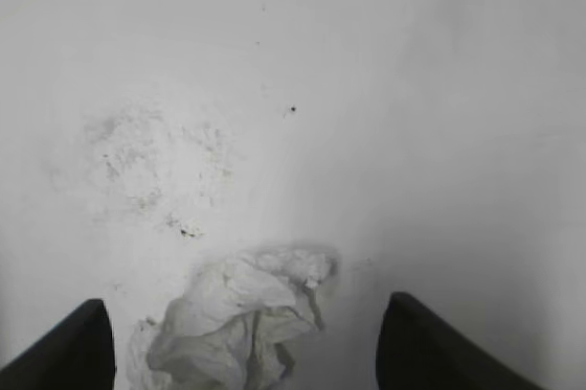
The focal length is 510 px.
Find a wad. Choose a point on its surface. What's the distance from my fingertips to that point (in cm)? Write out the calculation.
Where the fingertips would meet: at (248, 339), depth ≈ 12.1 cm
Wad: at (225, 340), depth ≈ 16.3 cm
Forward = object depth - fingertip depth = 16.3 - 12.1 = 4.2 cm
Right of the fingertips ≈ -0.8 cm
Down from the fingertips ≈ 0.9 cm
Total distance = sqrt(forward^2 + right^2 + down^2) = sqrt(4.2^2 + (-0.8)^2 + 0.9^2) = 4.4 cm
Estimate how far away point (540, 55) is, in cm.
17.5
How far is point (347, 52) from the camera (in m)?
0.179
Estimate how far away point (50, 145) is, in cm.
18.3
